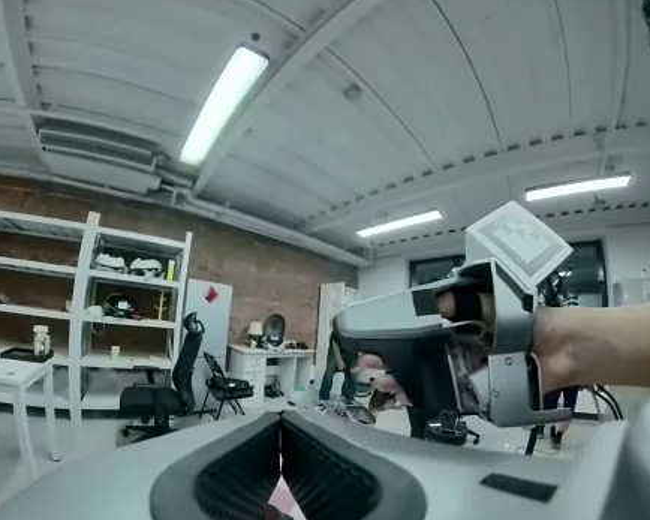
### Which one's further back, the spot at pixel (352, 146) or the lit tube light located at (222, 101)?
the spot at pixel (352, 146)

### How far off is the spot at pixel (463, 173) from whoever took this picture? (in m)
2.42 metres

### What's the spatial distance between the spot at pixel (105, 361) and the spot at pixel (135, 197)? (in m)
2.03 metres

